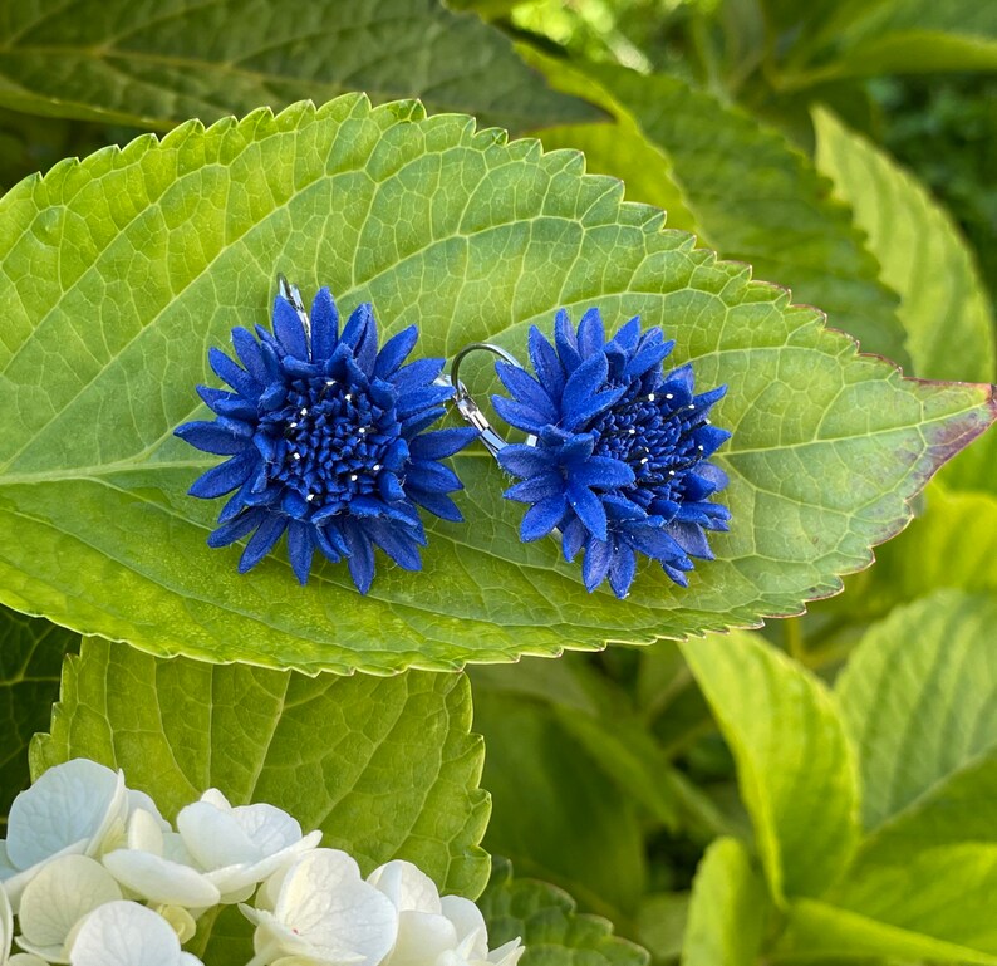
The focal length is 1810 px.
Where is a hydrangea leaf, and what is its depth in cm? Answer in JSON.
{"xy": [288, 749], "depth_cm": 20.1}
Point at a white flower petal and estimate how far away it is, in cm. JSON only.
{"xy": [161, 879], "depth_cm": 16.5}
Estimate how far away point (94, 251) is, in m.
0.200
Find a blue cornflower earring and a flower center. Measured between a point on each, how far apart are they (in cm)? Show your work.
Blue cornflower earring: at (325, 441), depth ≈ 19.5 cm
Flower center: at (329, 441), depth ≈ 19.5 cm
Offset across the image ≈ 0.0 cm
Depth offset = 19.5 − 19.5 = 0.0 cm
Straight-line distance = √(offset across the image² + depth offset²) = √(0.0² + 0.0²) = 0.0 cm
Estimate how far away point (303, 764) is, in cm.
20.0
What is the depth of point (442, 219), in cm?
20.5
